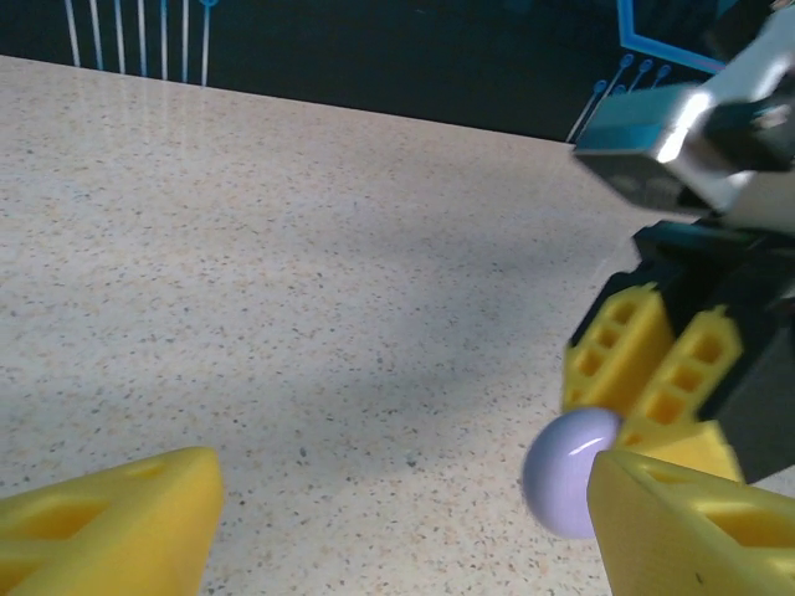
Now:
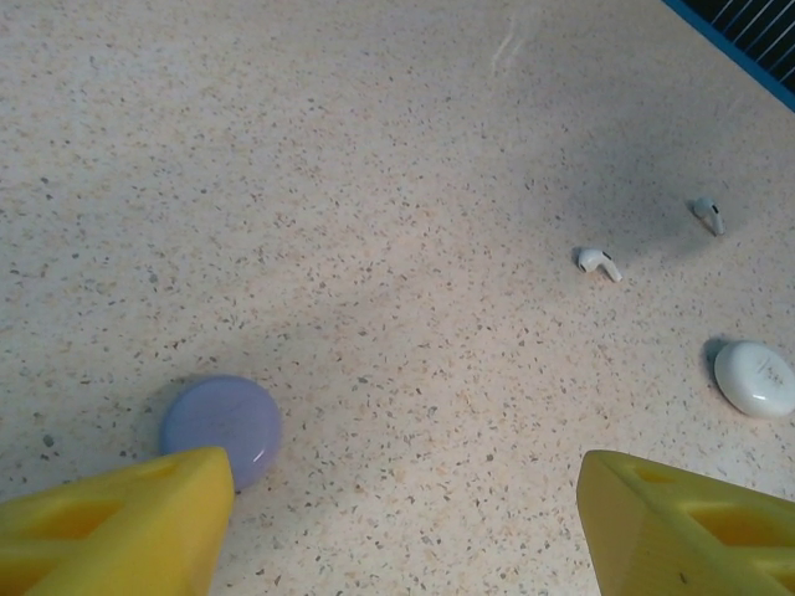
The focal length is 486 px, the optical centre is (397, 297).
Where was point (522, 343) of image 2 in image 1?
hidden
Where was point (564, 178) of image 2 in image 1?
hidden
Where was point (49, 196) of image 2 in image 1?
[321, 286]
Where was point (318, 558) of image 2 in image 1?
out of view
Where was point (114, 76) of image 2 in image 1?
[368, 217]
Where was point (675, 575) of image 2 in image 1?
on the gripper
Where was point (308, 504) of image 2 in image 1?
[473, 566]
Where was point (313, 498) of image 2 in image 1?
[477, 562]
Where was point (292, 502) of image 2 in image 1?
[461, 559]
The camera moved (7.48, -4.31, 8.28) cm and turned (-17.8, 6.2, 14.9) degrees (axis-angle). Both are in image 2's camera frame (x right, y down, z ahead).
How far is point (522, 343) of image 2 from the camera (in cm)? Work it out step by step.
In image 1: hidden, so can't triangulate
Depth by eye ≈ 28.1 cm
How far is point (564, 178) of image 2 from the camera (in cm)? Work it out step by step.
In image 1: hidden, so can't triangulate
Depth by eye ≈ 36.5 cm
